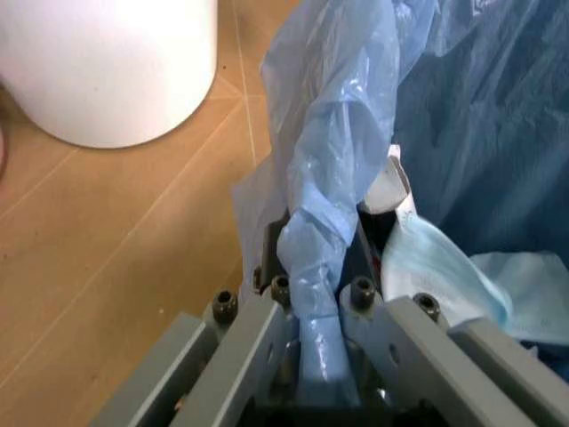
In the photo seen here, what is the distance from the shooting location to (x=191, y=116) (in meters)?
0.49

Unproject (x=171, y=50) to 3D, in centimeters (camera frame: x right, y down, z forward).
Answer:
(-14.5, -16.3, 37.5)

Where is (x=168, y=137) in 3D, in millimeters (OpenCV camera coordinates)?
(-186, -96, 470)

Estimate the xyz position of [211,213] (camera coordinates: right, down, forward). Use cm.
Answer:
(-10.8, -0.3, 43.9)

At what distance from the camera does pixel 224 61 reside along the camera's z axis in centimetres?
55.1

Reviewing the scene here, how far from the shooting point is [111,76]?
354mm

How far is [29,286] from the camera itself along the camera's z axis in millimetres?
360

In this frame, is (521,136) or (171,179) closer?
(521,136)

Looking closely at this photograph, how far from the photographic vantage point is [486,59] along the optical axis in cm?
16.7

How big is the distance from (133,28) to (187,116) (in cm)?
15.7

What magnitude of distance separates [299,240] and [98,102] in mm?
391

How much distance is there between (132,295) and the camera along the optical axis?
0.38 metres

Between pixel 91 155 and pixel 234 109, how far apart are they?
0.23 metres

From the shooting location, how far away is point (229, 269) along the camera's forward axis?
41.3 cm

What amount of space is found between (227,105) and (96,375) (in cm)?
36.2

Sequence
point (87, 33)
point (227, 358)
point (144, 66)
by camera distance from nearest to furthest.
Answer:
point (227, 358)
point (87, 33)
point (144, 66)

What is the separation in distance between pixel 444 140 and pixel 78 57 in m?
0.38

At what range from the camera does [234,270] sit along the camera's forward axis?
1.354ft

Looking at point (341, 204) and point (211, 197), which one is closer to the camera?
point (341, 204)

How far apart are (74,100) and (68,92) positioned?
1.1 cm

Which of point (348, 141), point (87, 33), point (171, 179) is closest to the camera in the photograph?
point (348, 141)

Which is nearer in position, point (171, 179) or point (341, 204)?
point (341, 204)

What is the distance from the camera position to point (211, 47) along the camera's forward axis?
0.46 meters
